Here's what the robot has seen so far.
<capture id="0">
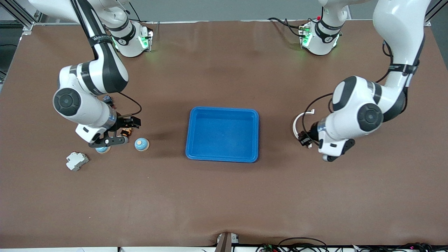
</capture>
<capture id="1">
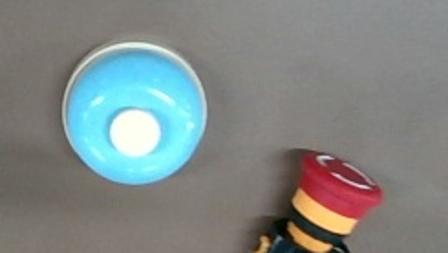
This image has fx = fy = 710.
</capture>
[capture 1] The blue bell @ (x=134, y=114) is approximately 6 centimeters in width.
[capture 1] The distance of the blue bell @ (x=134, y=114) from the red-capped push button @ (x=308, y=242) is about 10 centimeters.
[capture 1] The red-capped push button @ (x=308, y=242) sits 32 centimeters from the camera.
